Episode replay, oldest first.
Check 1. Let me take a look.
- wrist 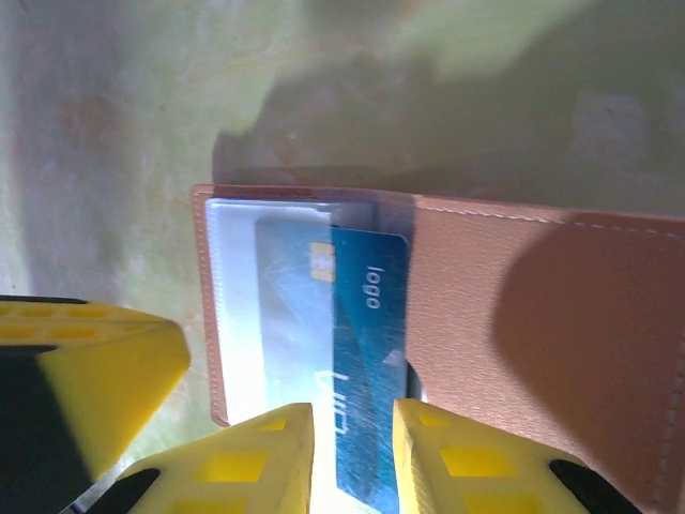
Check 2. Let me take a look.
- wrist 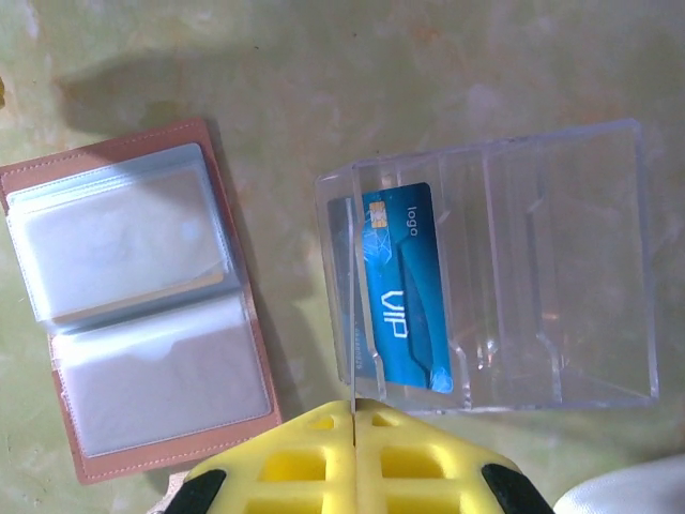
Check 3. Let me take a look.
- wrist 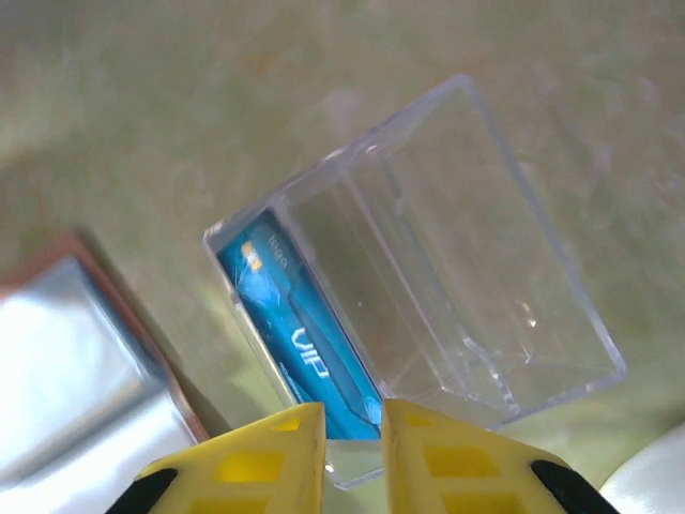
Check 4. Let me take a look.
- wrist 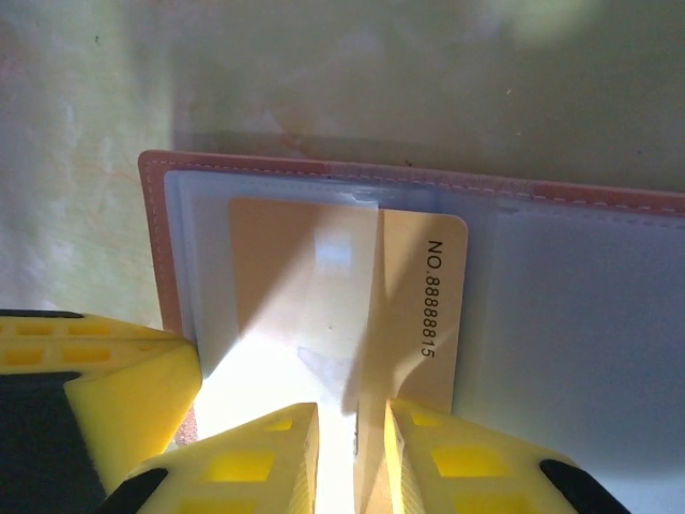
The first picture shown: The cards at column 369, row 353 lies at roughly 11.4 centimetres from the camera.
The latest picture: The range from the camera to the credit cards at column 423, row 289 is 8.9 centimetres.
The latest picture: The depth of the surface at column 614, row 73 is 6.8 centimetres.
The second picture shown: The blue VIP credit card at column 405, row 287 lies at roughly 17.5 centimetres from the camera.
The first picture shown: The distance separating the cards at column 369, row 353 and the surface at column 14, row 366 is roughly 8.2 centimetres.
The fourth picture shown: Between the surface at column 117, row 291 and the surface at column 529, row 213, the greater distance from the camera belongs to the surface at column 117, row 291.
